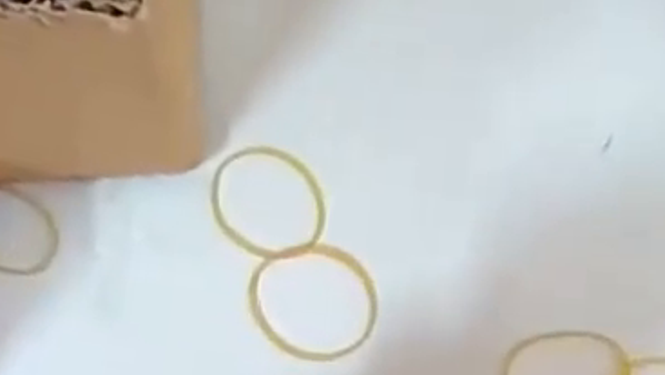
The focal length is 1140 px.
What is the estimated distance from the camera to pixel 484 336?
0.42 m

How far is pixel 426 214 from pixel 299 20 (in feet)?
0.29

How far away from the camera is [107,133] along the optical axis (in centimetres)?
41.8

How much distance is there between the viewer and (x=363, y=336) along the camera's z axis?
1.338ft

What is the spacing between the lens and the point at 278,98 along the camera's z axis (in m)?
0.43

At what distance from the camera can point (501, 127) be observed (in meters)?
0.44

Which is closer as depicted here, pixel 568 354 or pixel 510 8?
pixel 568 354

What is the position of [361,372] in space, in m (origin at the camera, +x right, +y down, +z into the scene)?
(0.010, 0.066, 0.408)

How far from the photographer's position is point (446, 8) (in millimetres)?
449

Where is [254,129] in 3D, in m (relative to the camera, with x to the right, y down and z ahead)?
(-0.029, -0.022, 0.428)

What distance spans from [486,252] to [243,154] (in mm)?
98

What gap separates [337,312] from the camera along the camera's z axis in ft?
1.33

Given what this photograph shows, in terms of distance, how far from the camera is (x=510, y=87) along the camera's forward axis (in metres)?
0.45

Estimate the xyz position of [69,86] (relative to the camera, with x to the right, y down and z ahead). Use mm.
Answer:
(-94, -36, 405)

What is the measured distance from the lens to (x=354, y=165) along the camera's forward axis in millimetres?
434

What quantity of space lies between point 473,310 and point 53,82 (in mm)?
174

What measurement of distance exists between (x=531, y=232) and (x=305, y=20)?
0.12 meters

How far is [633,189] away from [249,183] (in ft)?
0.47

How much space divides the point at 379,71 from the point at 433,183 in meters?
0.05
